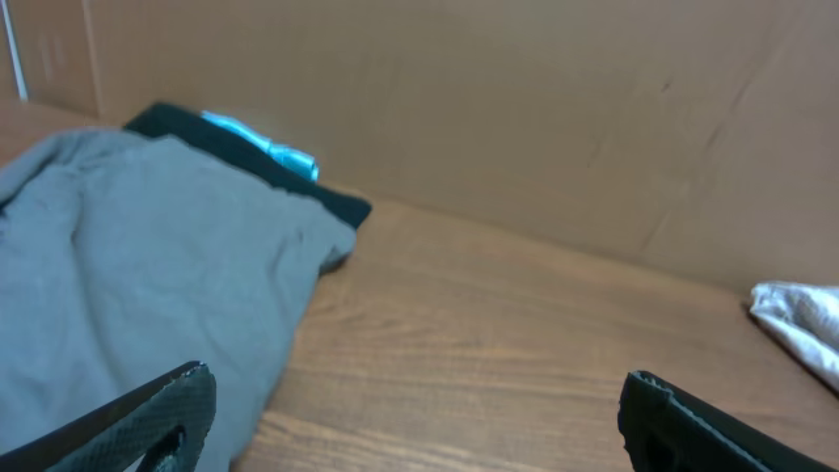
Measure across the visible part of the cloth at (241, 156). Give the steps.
Actual span ≈ 31.7 cm
Edge pixels: (140, 113), (370, 212)
Span in the image = √((370 − 140)² + (212 − 113)²) = 250 px
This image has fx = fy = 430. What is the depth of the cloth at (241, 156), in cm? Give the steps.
Distance from the camera = focal length × actual span / span in the image = 430 × 31.7 / 250 = 54.5 cm
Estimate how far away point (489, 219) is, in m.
0.637
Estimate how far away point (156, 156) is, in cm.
45.8
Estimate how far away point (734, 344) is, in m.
0.544
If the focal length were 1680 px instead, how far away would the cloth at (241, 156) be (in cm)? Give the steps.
Distance from the camera = focal length × actual span / span in the image = 1680 × 31.7 / 250 = 213.0 cm
